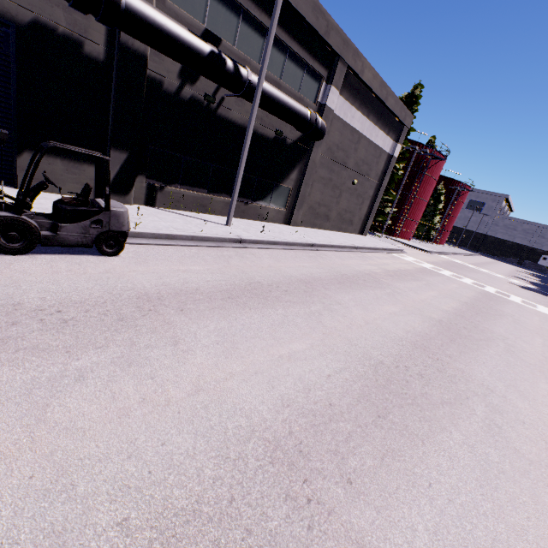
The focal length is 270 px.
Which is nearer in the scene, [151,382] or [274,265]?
[151,382]

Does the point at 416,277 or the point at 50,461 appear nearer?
the point at 50,461

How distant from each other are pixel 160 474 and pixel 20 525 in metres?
0.94

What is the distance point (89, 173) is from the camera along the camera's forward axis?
9992mm

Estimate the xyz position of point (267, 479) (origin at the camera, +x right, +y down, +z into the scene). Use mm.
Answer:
(-63, 2026, 2707)

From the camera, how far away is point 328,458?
311cm

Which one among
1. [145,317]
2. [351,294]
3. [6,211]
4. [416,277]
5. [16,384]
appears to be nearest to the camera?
[16,384]

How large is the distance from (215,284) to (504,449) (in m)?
6.03

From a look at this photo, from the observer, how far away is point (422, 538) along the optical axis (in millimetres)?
2592

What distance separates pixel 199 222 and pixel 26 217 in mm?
6657

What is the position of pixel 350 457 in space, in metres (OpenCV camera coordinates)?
(0.89, 2.14, 3.20)

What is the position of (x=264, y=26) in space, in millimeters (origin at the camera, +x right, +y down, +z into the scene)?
(-440, -11044, 12250)

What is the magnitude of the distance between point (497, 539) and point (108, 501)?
12.2 feet

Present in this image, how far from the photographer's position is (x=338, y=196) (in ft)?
70.6

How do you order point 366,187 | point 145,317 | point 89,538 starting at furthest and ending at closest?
1. point 366,187
2. point 145,317
3. point 89,538

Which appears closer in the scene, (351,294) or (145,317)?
(145,317)

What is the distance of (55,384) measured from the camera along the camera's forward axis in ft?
9.93

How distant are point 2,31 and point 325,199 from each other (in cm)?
1729

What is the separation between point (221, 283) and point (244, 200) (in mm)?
9667

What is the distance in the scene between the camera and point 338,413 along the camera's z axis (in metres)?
3.80

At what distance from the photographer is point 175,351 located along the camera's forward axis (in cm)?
407

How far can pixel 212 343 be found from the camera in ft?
14.8

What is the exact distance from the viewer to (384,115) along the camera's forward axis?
21312 millimetres
